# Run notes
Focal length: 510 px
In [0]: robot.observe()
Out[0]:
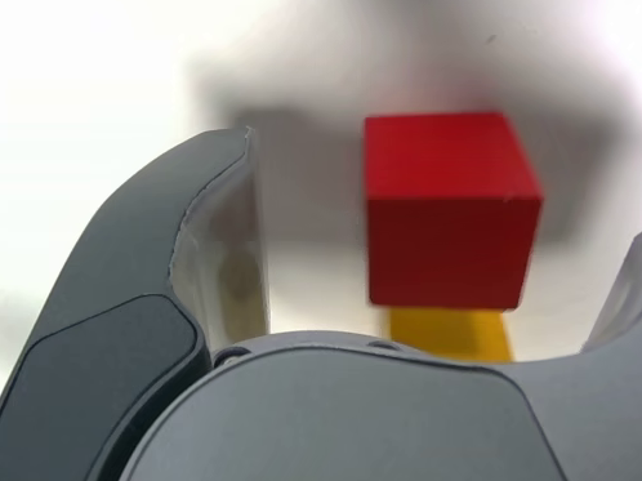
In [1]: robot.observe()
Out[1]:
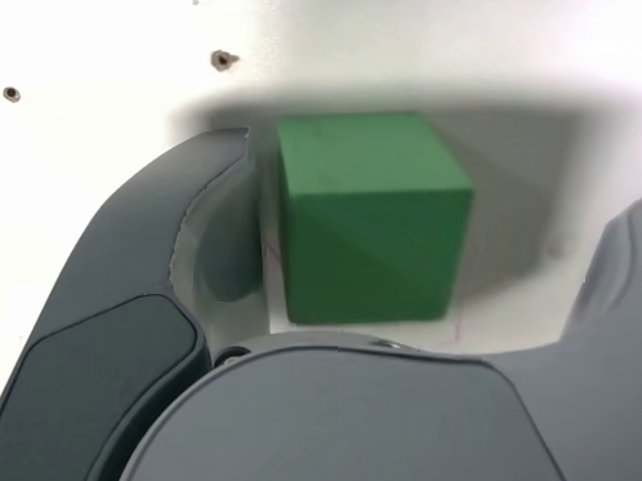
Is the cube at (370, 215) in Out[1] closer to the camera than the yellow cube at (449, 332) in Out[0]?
Yep
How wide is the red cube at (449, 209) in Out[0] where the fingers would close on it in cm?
Roughly 3.9 centimetres
